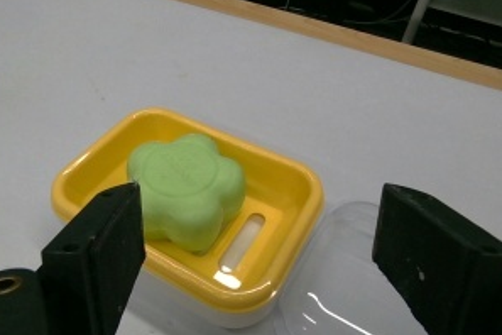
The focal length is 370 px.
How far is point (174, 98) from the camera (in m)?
0.296
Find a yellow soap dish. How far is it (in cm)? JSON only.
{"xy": [264, 224], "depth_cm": 20.9}
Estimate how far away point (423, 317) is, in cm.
7.9
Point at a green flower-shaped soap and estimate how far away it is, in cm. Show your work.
Location: (191, 181)
Edges: (177, 140), (206, 250)
Apparent size = √((206 − 177)² + (250 − 140)²) = 114 px
Real size ≈ 6.0 cm
Distance from the camera = focal length × real size / apparent size = 370 × 6.0 / 114 = 19.5 cm
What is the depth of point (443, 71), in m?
0.331
